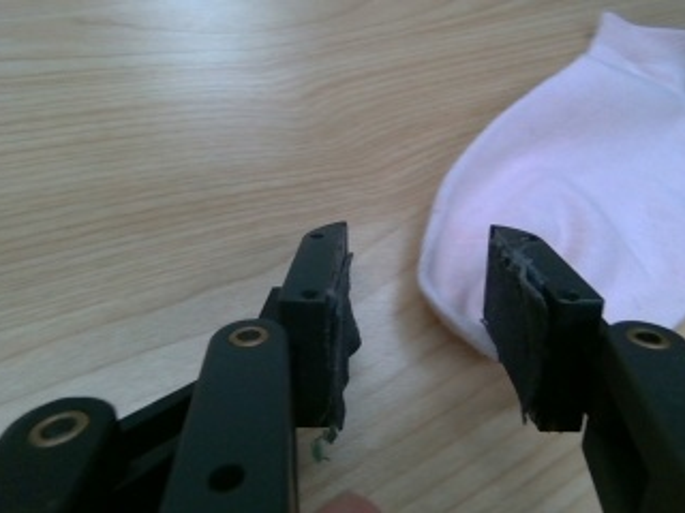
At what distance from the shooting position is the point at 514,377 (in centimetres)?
8.1

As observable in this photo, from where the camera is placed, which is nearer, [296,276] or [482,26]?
[296,276]

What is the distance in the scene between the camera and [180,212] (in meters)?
0.117

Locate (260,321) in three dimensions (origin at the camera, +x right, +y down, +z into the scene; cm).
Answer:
(-1.3, 1.0, 7.3)

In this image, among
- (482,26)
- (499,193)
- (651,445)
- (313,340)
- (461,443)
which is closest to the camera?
(651,445)

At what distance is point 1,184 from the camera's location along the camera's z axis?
113 mm

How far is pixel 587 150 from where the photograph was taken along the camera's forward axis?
145 millimetres

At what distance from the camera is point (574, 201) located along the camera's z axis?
12.7 cm

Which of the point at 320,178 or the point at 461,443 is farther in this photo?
the point at 320,178

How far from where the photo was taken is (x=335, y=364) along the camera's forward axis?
2.96 inches

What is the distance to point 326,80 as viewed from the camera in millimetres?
148

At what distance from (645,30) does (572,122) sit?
8.3cm

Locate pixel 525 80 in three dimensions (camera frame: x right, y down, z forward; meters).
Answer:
(0.067, -0.065, 0.166)

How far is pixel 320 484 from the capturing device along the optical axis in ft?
0.301

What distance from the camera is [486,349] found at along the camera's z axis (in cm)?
10.7

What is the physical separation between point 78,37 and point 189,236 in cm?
7.6

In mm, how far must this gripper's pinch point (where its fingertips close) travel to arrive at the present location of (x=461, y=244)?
13

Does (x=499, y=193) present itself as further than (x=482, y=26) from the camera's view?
No

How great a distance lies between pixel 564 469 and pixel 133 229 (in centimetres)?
11.3

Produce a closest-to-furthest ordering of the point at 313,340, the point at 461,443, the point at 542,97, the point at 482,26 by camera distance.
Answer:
the point at 313,340 → the point at 461,443 → the point at 542,97 → the point at 482,26

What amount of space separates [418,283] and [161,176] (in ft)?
0.232

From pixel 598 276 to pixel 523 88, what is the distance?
8.3cm

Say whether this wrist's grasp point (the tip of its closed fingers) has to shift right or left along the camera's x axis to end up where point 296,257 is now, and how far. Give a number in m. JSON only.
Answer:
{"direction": "left", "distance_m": 0.025}

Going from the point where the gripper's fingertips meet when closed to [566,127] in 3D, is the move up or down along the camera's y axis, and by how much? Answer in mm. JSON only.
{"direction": "up", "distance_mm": 44}

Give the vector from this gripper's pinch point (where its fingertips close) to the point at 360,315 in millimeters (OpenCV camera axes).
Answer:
(-13, 12, 0)

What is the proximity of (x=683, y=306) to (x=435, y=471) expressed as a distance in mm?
83

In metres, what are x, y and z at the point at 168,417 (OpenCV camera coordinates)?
(-0.025, 0.023, 0.067)
